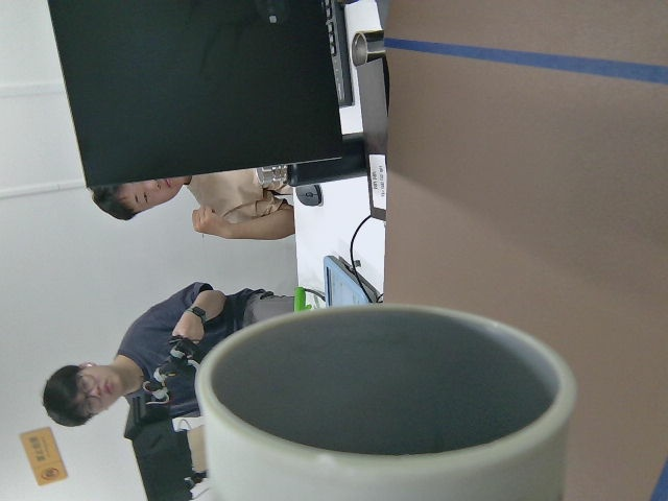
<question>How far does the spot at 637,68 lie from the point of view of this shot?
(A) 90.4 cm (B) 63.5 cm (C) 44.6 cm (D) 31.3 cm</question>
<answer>D</answer>
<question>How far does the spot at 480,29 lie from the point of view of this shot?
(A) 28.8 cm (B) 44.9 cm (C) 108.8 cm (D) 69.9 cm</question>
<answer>B</answer>
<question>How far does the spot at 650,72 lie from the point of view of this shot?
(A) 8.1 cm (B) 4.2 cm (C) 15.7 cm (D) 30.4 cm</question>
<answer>D</answer>
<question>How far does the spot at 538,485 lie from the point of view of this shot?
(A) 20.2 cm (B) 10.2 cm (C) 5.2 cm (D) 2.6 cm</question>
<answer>B</answer>
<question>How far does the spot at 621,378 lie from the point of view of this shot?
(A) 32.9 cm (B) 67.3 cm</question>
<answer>A</answer>
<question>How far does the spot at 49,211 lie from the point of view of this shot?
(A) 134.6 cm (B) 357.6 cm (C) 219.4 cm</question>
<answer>C</answer>
